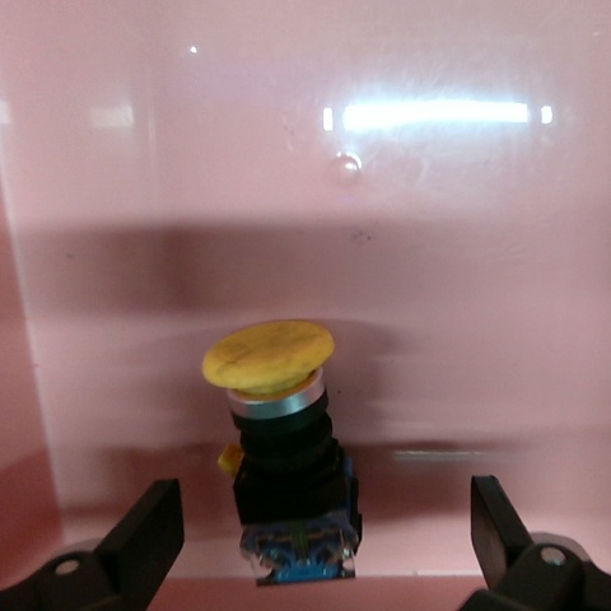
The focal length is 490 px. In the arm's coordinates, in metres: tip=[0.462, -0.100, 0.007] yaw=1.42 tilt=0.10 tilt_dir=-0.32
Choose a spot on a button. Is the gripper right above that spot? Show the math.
Button: pixel (283, 446)
Where the gripper would land: (326, 486)
Error right in the image ≈ -0.012 m
Error up in the image ≈ 0.024 m
Image right, in the arm's axes = (cos(yaw), sin(yaw)) = (cos(1.42), sin(1.42)) = (0.150, 0.989)
Image up, in the arm's axes = (-sin(yaw), cos(yaw)) = (-0.989, 0.150)
Move = error right × image right + error up × image up = -0.012 × (0.150, 0.989) + 0.024 × (-0.989, 0.150) = (-0.026, -0.008) m
Target = tip + move = (0.462, -0.100) + (-0.026, -0.008) = (0.436, -0.108) m
Distance to move = √((-0.026)² + (-0.008)²) = 0.027 m
Lined up (within 0.02 m)? 0.027 ≥ 0.02, so no
